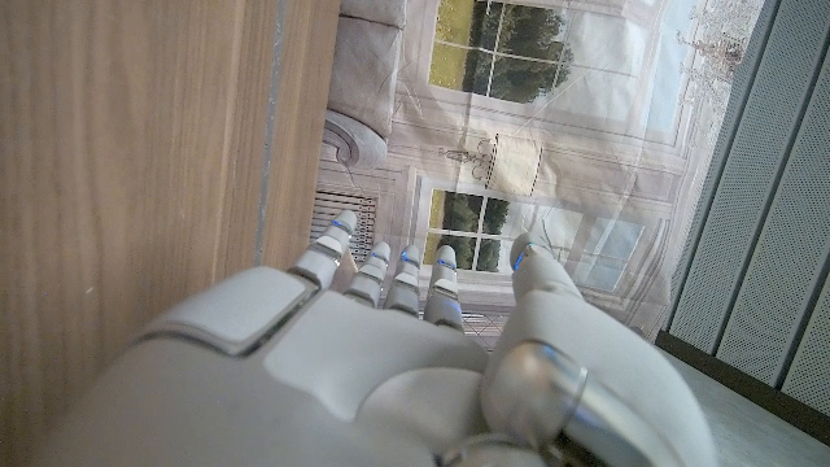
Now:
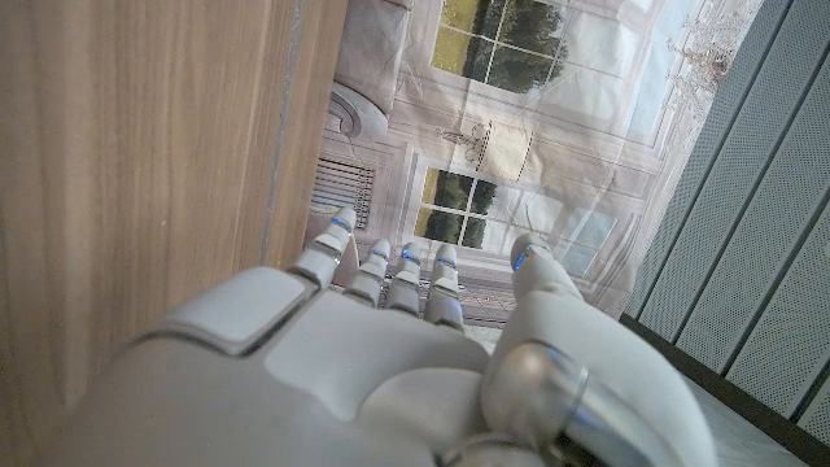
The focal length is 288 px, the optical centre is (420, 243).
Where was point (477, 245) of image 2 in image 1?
[493, 269]
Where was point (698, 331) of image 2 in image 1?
[738, 341]
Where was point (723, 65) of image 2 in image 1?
[736, 54]
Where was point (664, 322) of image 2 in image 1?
[699, 332]
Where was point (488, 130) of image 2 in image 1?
[494, 144]
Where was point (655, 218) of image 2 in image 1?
[685, 221]
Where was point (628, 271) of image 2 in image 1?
[662, 282]
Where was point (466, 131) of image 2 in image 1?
[471, 148]
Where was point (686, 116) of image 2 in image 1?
[705, 109]
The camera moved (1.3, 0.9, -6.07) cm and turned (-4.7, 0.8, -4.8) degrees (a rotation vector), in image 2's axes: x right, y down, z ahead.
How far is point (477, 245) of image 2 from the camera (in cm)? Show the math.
Match in image 1: (493, 269)
Lens distortion: small
Corrected for the turn = (493, 269) rotated by (4.7, -0.8, 4.8) degrees = (487, 251)
Shift in x = 487 - 477 = 10 px
Pixels from centre = 487 - 420 = 67 px
Depth = (focal length * move right - pixels from centre * move ahead) / shift = (288 * 1.3 - 67 * (-6.07)) / 10 = (374.4 - (-406.69)) / 10 = 781.09 / 10 = 78.1 cm
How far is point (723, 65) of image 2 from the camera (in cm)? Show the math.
Match in image 1: (736, 54)
Lens distortion: small, but non-square pixels can throw off triangulation
Depth by eye ≈ 68.6 cm
